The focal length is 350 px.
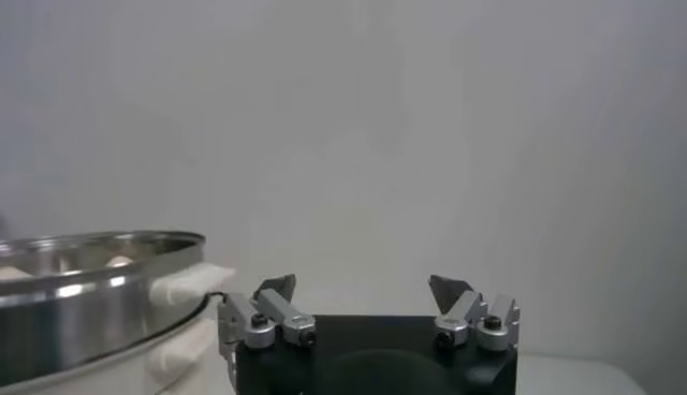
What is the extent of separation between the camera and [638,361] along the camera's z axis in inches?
20.06

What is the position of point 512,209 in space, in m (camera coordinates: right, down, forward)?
(0.256, 0.017, 0.543)

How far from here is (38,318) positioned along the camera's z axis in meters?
0.243

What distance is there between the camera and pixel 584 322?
52.5cm

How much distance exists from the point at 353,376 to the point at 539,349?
1.768 ft

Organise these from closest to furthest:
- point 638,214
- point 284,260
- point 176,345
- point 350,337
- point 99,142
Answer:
point 350,337
point 176,345
point 638,214
point 284,260
point 99,142

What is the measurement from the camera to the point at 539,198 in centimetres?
53.2

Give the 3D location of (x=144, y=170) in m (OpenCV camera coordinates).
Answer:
(-0.430, -0.061, 0.739)

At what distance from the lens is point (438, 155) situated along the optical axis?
570 mm

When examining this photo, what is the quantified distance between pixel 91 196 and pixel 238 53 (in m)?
0.472

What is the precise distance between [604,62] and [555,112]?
0.092m

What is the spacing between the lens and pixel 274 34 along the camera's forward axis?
2.130ft

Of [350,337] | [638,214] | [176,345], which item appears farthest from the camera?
[638,214]

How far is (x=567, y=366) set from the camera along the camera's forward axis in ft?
1.666

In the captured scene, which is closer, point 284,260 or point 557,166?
point 557,166

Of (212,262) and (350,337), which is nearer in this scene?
(350,337)

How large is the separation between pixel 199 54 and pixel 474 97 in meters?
0.531

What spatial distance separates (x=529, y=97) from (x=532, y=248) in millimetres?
231

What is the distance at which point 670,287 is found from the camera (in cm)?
49.3

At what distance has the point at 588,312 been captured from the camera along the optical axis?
522 millimetres

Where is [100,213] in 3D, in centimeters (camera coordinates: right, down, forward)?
(-55.2, 3.1, 77.8)

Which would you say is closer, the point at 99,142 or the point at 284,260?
the point at 284,260

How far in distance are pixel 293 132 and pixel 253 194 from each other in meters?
0.141
